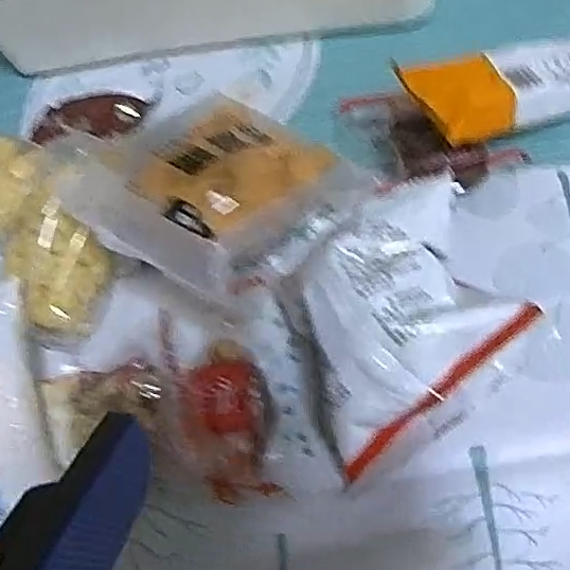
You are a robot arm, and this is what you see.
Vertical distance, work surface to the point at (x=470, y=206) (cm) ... 0
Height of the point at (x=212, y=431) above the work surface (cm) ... 4
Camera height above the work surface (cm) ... 25
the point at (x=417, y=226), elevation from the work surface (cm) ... 5
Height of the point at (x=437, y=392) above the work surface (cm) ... 4
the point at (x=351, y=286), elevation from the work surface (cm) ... 6
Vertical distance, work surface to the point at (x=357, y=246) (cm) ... 6
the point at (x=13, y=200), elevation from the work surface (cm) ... 3
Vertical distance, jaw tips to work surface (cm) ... 13
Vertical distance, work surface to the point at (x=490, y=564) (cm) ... 0
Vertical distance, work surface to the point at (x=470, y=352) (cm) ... 5
